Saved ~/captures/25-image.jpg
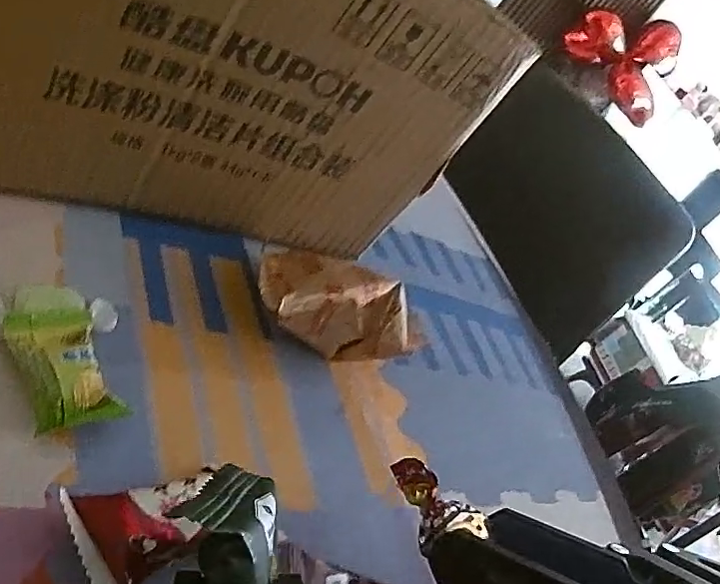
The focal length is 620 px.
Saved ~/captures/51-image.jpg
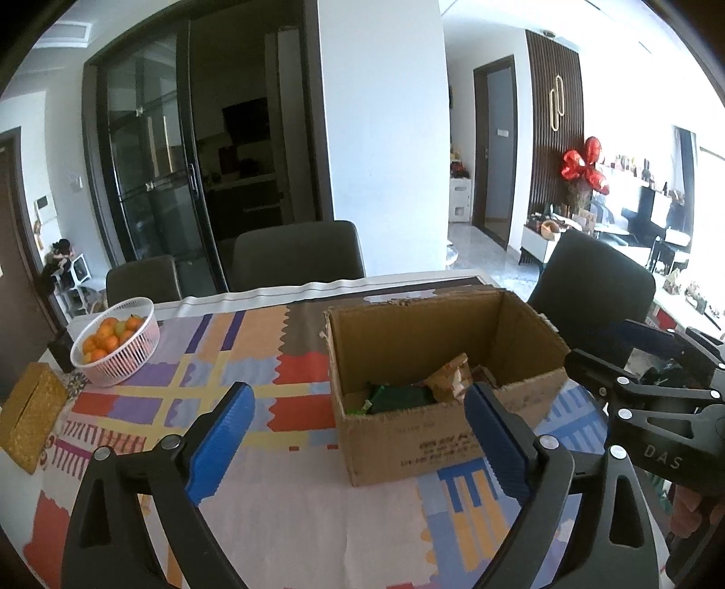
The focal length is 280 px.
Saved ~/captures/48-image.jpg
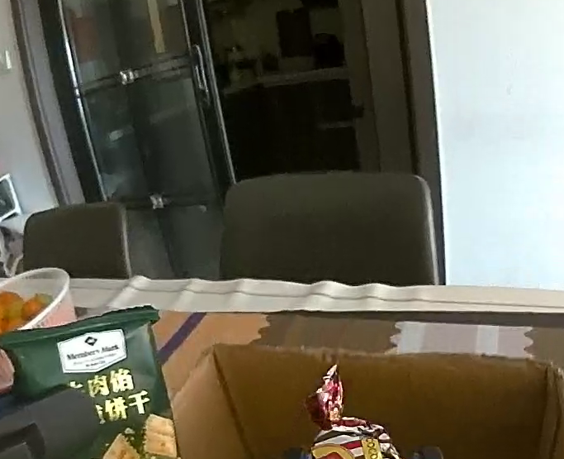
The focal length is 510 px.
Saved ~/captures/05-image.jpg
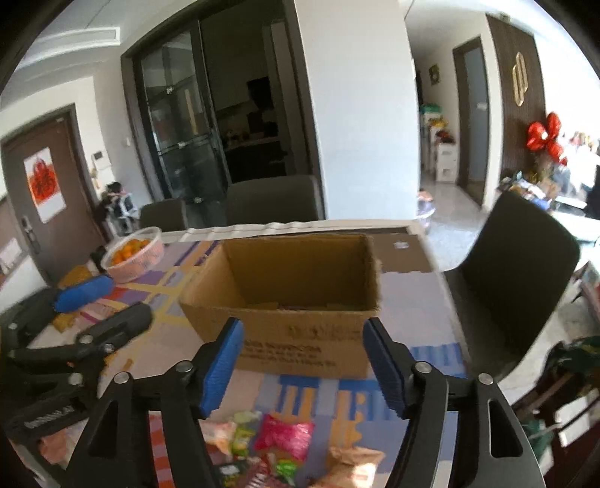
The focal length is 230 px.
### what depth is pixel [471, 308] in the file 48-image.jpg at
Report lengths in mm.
587 mm

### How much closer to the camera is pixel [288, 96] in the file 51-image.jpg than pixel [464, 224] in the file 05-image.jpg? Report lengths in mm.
814 mm

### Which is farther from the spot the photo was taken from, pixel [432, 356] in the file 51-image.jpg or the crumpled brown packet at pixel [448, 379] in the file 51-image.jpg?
Pixel [432, 356] in the file 51-image.jpg

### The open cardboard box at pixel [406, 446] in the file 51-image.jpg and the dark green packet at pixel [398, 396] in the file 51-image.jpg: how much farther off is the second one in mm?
121 mm

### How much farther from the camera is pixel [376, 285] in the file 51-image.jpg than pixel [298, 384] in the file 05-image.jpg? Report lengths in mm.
358 mm

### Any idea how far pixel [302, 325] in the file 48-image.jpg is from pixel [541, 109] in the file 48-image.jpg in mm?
929 mm

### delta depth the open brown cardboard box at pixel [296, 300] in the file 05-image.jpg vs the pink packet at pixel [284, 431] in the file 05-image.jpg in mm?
188 mm

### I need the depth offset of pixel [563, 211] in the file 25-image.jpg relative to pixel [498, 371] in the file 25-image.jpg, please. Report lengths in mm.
426 mm

